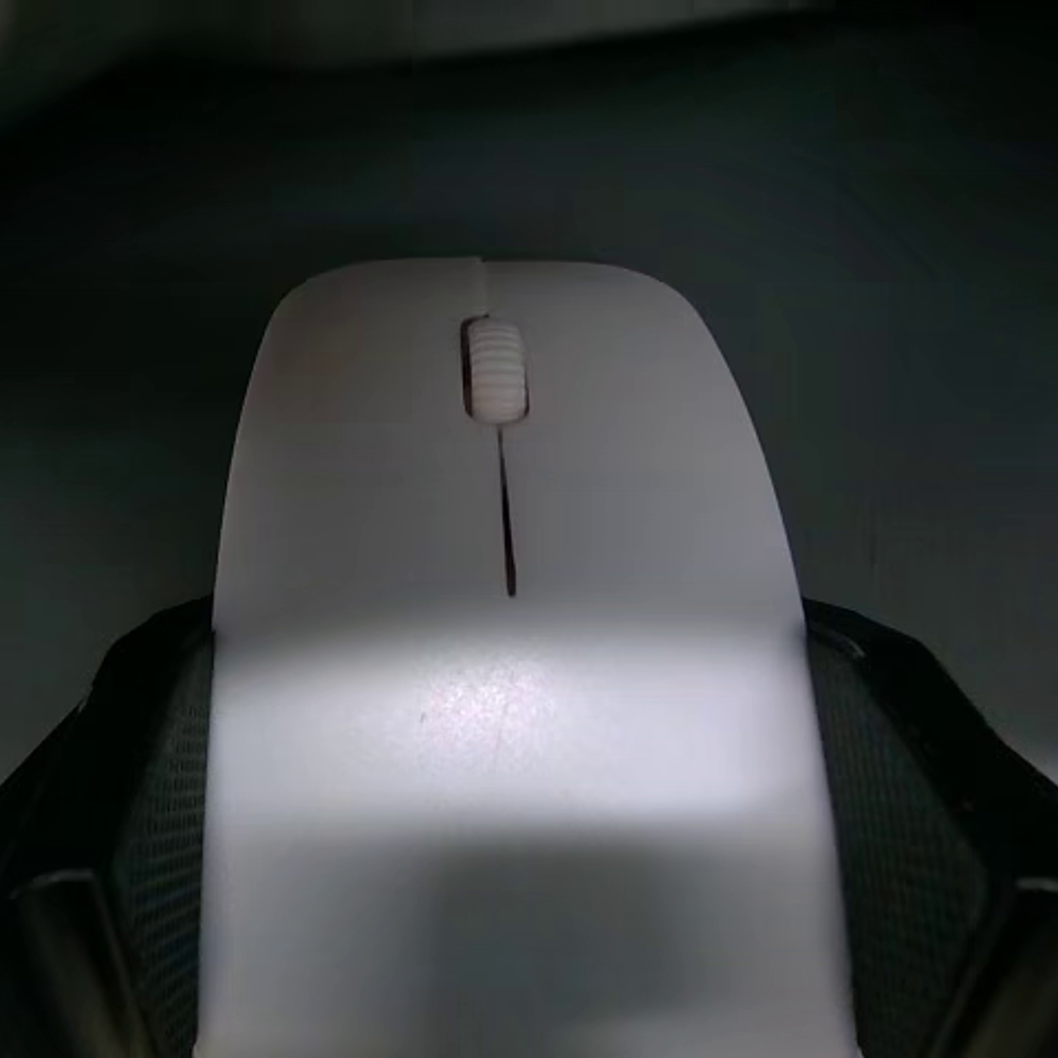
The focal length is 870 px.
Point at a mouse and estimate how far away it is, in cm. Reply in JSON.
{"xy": [516, 794], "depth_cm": 7.5}
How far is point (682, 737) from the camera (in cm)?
7.7
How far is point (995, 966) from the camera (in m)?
0.060
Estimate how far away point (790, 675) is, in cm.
8.0
